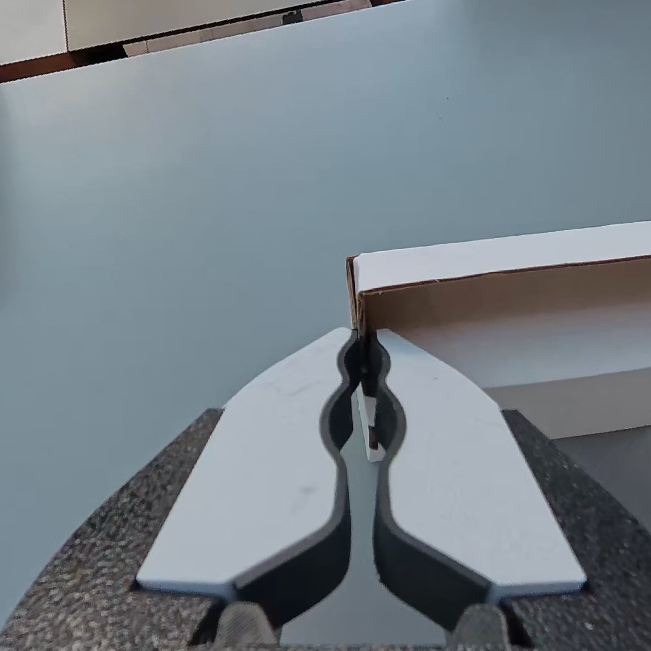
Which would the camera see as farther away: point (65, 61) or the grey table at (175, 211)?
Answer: point (65, 61)
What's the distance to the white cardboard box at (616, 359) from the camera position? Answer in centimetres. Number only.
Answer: 13.0
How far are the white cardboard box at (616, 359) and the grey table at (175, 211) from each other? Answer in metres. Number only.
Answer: 0.274
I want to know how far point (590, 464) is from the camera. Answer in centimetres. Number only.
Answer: 21.5
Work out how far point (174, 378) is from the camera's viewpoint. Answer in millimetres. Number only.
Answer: 261
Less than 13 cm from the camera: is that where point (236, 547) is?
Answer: Yes.
